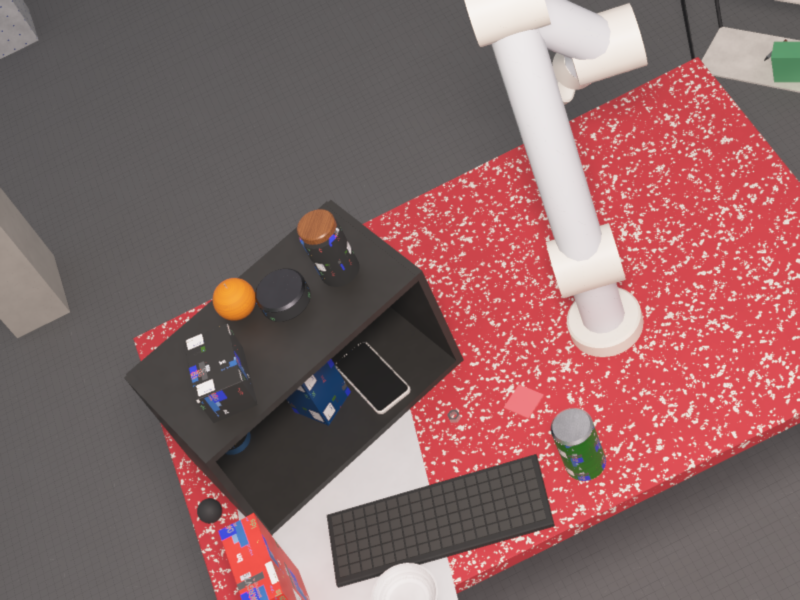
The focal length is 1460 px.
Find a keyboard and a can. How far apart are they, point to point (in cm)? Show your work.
Keyboard: pixel (439, 520), depth ≈ 231.6 cm
Can: pixel (578, 444), depth ≈ 220.8 cm
Gap in the image plane ≈ 24.5 cm
Depth gap = 231.6 − 220.8 = 10.8 cm
Distance = √(gap in the image plane² + depth gap²) = √(24.5² + 10.8²) = 26.8 cm
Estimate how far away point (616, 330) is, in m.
2.406
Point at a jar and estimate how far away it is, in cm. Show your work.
Location: (328, 248)
Edges: (310, 257), (346, 238)
Apparent span = √((346 − 310)² + (257 − 238)²) = 41 px
Real span ≈ 6.4 cm
Depth = focal length × real span / apparent span = 1460 × 6.4 / 41 = 227.9 cm
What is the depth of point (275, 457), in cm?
248.3
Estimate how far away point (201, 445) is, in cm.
222.8
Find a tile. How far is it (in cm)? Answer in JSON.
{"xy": [523, 401], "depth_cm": 241.7}
